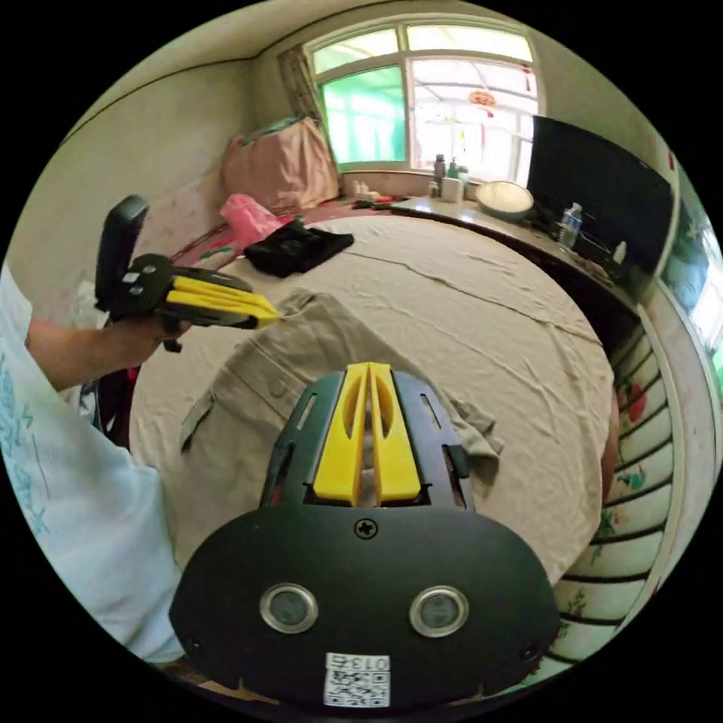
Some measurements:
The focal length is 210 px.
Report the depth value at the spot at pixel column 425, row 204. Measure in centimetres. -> 82.6
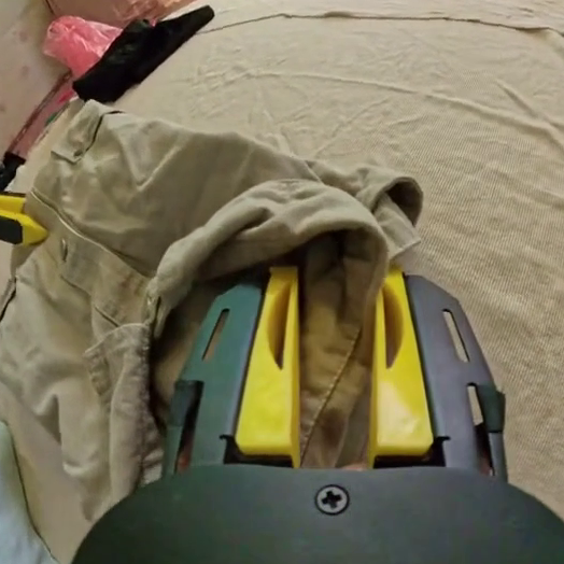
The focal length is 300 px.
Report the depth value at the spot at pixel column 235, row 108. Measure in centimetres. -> 27.9
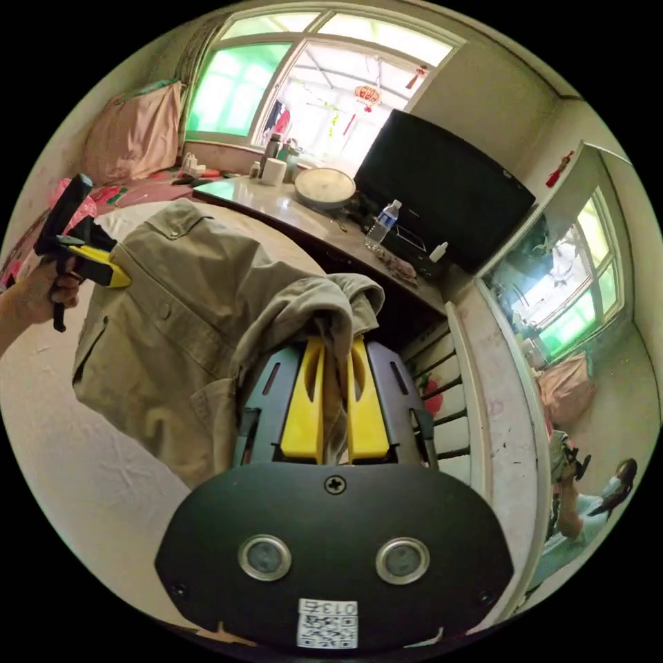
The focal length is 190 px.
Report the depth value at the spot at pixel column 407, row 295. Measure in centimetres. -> 71.0
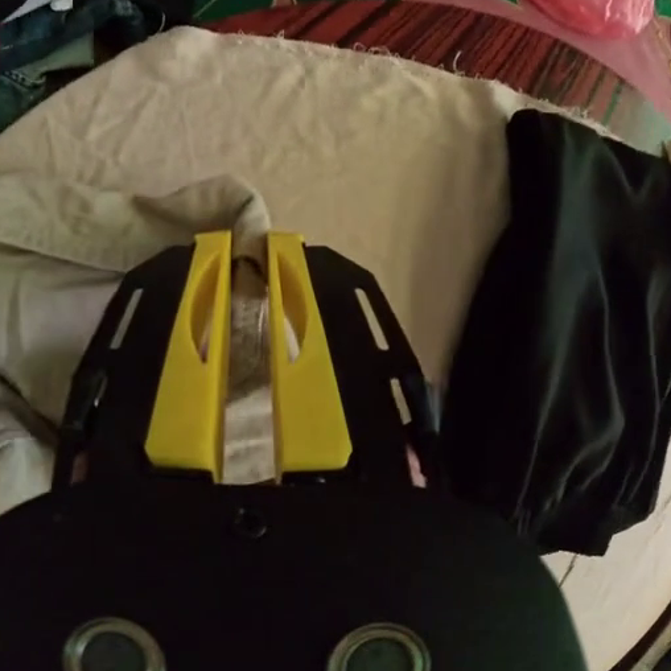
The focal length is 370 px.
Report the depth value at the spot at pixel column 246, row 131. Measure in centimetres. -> 19.3
